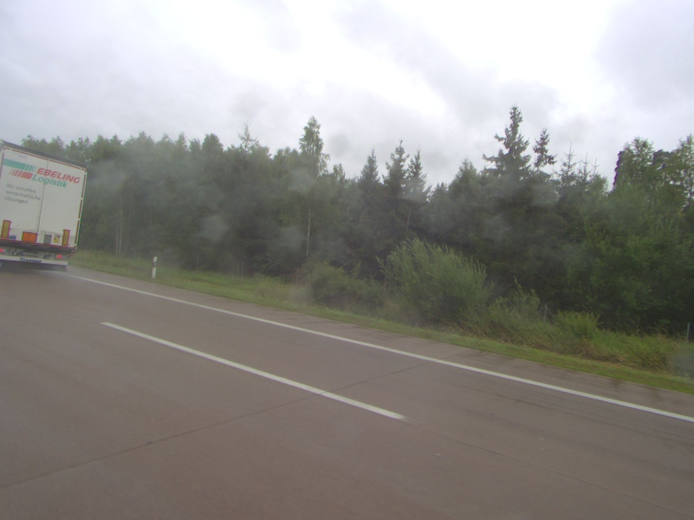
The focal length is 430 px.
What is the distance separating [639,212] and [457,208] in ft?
64.7

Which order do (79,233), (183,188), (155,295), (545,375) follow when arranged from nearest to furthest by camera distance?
(545,375) → (155,295) → (79,233) → (183,188)

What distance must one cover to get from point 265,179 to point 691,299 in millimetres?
33678

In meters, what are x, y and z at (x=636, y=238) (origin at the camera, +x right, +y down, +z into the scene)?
(13.18, -0.96, 19.10)

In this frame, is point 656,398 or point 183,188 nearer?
point 656,398

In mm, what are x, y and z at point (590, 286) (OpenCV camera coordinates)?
(12358, 1286, 21294)

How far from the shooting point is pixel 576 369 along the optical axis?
381 inches

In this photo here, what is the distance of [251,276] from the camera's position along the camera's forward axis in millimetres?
37875

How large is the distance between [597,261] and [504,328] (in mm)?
6342

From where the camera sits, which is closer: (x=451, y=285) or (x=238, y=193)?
(x=451, y=285)

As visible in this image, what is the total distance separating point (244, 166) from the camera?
125ft

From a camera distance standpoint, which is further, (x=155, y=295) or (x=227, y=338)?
(x=155, y=295)

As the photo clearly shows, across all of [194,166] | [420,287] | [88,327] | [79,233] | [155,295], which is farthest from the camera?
[194,166]

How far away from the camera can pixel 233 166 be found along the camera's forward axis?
1473 inches

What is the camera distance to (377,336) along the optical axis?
1074 centimetres

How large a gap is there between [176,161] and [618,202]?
138 ft

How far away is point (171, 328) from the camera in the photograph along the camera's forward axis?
27.2 feet

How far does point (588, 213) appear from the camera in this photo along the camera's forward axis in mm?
23639

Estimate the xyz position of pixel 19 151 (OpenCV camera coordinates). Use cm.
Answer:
(-1003, -321, 1355)

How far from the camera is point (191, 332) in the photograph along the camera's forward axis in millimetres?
8284

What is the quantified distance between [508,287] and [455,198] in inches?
820

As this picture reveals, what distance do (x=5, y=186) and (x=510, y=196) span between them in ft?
75.7

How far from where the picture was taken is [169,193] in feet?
144
